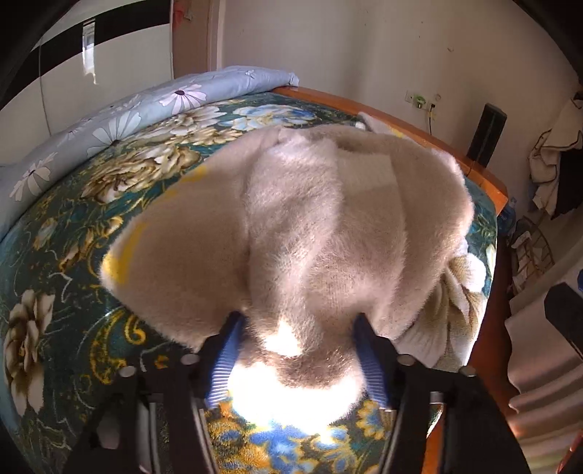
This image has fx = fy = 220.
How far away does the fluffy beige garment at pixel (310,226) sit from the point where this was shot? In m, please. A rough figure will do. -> approx. 0.13m
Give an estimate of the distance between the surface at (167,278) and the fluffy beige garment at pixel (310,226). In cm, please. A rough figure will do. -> approx. 9cm
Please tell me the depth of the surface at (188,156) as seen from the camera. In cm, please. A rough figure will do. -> approx. 28cm
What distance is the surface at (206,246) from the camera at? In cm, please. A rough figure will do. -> approx. 13cm
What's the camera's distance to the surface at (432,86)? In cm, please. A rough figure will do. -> approx. 91cm
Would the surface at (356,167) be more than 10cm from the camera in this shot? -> yes
